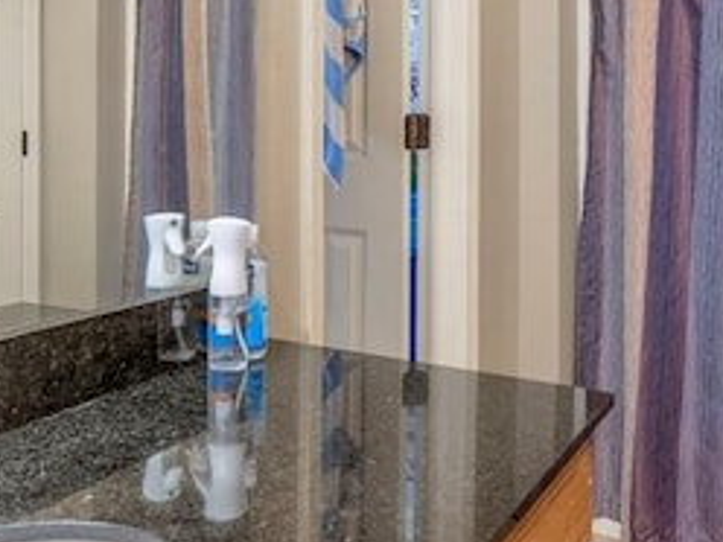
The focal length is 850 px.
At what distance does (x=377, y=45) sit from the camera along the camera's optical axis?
197 cm

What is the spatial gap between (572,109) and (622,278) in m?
0.47

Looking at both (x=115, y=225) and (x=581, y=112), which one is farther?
(x=581, y=112)

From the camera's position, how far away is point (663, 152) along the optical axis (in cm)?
212

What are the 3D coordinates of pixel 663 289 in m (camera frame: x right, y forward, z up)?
(0.77, 2.17, -0.04)

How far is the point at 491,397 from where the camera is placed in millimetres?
1068

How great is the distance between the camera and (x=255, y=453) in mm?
910

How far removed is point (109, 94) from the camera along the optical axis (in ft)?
3.68

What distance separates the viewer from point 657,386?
222 cm

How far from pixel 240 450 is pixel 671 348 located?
5.15ft

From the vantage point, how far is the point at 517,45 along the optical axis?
7.18 feet

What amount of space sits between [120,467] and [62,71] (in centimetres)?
49

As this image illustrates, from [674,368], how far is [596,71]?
2.60 ft

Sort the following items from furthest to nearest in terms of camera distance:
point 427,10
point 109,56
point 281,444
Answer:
point 427,10
point 109,56
point 281,444

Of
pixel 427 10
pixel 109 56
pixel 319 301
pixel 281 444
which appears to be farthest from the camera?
pixel 427 10

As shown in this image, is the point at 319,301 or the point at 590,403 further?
the point at 319,301

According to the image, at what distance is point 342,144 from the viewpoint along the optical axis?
1.73 meters

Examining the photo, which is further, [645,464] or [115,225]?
[645,464]

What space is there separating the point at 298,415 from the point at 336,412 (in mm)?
44

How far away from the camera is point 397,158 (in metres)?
2.00

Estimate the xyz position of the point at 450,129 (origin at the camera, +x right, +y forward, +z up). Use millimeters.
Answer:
(209, 1945, 333)

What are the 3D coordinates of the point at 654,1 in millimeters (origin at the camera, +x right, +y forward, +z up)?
(756, 2083, 695)

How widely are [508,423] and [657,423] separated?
141 centimetres
